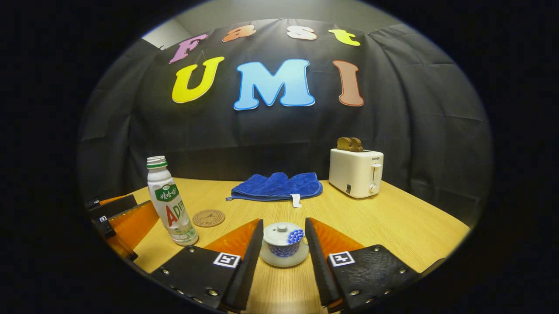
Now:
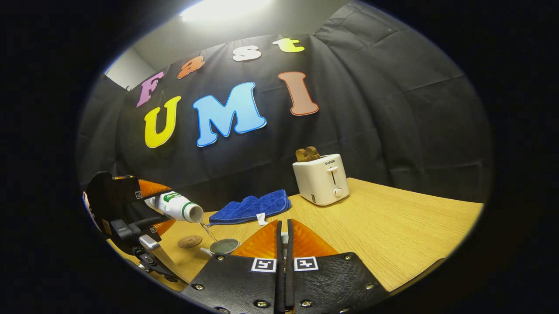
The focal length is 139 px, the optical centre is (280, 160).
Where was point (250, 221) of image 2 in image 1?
[281, 201]
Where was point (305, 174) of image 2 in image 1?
[348, 163]
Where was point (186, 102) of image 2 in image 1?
[229, 64]
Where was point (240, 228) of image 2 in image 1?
[270, 207]
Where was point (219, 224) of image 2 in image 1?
[243, 198]
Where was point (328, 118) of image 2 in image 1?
[370, 115]
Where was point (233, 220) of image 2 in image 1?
[262, 196]
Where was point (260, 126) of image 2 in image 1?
[308, 104]
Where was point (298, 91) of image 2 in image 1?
[349, 82]
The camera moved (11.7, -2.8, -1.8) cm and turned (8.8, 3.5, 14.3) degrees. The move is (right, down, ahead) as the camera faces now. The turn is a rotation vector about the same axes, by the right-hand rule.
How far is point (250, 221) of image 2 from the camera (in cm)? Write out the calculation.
In image 1: (281, 201)
Lens distortion: too large to triangulate
Depth ~ 41.4 cm
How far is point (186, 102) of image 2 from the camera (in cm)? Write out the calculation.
In image 1: (229, 64)
Lens distortion: too large to triangulate
Depth ~ 62.4 cm
